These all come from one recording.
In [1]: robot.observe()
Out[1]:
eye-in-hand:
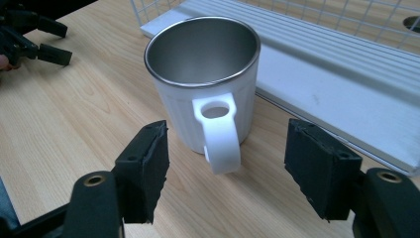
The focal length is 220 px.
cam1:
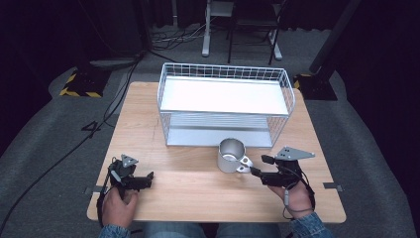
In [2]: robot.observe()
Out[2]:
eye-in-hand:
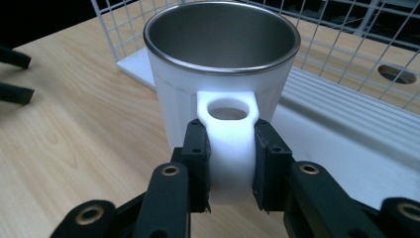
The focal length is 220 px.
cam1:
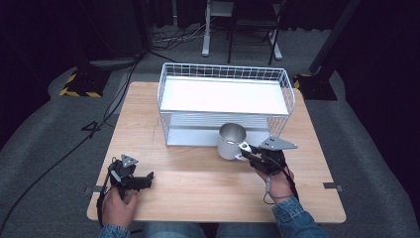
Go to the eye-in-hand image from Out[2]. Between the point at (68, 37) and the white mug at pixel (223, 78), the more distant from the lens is the point at (68, 37).
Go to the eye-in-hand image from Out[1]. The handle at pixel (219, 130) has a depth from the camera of 12.7 cm.
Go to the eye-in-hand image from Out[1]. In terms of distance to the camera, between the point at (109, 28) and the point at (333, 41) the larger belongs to the point at (109, 28).
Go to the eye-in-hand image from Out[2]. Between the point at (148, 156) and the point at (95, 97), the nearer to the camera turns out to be the point at (148, 156).
